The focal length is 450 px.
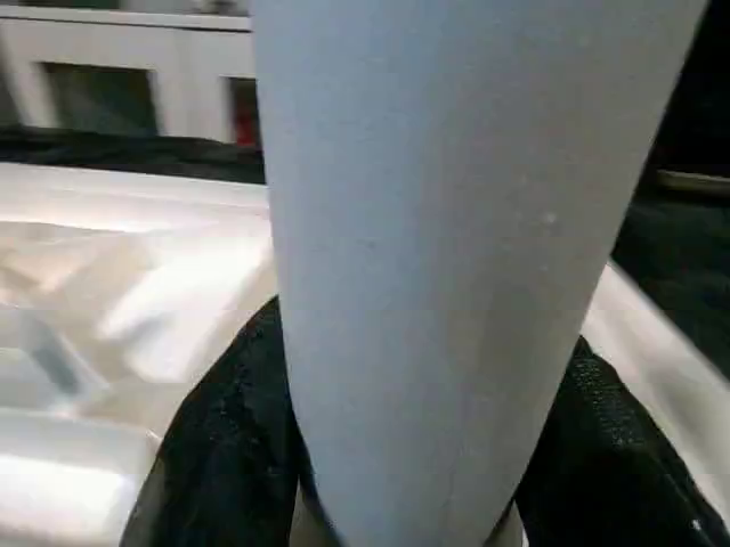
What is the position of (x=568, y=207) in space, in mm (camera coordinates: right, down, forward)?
(22, -8, 48)

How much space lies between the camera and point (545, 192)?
0.153 feet

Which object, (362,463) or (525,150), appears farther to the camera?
(362,463)

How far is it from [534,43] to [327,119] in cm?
2.1

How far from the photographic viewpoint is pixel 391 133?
45mm

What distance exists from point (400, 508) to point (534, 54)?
0.207ft

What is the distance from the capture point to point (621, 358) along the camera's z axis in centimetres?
25.1

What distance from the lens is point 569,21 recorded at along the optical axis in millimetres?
38

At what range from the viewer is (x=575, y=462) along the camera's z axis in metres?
0.066

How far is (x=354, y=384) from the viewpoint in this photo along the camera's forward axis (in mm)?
60

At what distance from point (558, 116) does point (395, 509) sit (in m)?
0.059

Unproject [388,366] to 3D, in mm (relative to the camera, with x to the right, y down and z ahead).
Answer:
(3, 11, 57)

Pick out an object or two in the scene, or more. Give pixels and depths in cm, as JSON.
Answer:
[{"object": "leg", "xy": [456, 252], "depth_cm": 5.0}]

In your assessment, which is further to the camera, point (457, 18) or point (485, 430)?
point (485, 430)

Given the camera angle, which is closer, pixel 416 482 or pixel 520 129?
pixel 520 129

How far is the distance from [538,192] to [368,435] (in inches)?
1.54

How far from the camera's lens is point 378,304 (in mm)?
54

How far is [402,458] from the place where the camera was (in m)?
0.063
